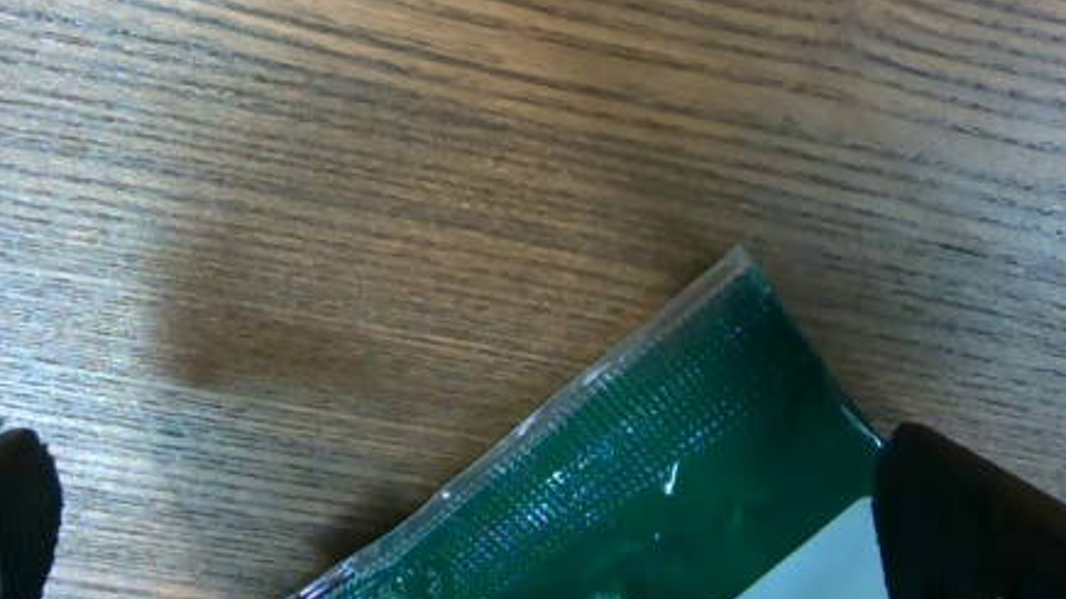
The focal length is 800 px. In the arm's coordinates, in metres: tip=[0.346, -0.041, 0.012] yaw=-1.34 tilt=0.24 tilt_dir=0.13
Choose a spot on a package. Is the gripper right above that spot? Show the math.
Package: pixel (661, 512)
Going straight down, the gripper lands at: (461, 381)
Gap right in the picture ≈ 0.031 m
Gap up in the picture ≈ -0.018 m
Picture right, in the arm's axes = (cos(yaw), sin(yaw)) = (cos(-1.34), sin(-1.34)) = (0.229, -0.973)
Picture up, in the arm's axes = (-sin(yaw), cos(yaw)) = (0.973, 0.229)
Move = gap right × picture right + gap up × picture up = 0.031 × (0.229, -0.973) + (-0.018) × (0.973, 0.229) = (-0.010, -0.034) m
Target = tip + move = (0.346, -0.041) + (-0.010, -0.034) = (0.336, -0.075) m
Distance to move = √((-0.010)² + (-0.034)²) = 0.035 m
Lined up (within 0.02 m)? 0.035 ≥ 0.02, so no
